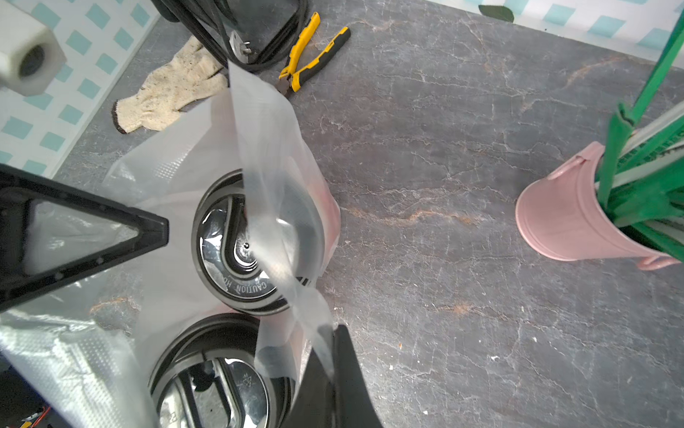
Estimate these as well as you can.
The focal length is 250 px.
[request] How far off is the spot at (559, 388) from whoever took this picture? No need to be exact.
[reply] ~27 centimeters.
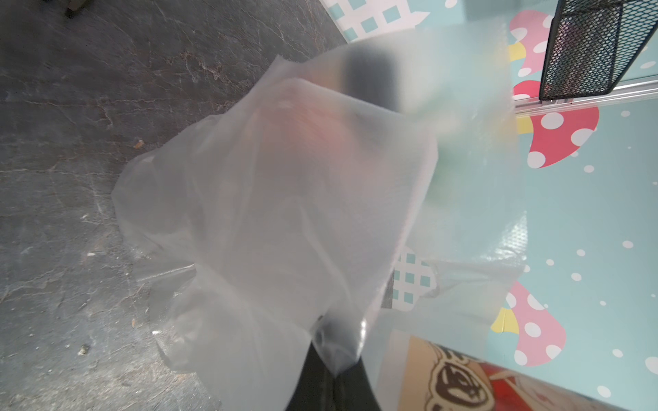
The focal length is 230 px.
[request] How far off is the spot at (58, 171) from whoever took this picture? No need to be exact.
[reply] ~16 centimeters.
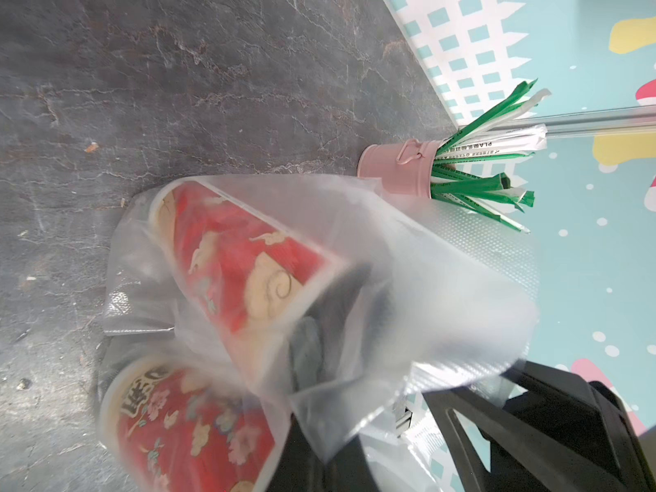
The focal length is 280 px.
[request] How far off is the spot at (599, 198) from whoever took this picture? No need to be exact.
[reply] ~59 centimeters.
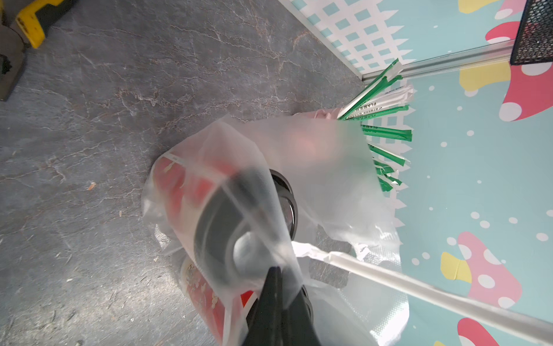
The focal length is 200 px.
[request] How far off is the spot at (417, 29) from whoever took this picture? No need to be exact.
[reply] ~48 centimeters.
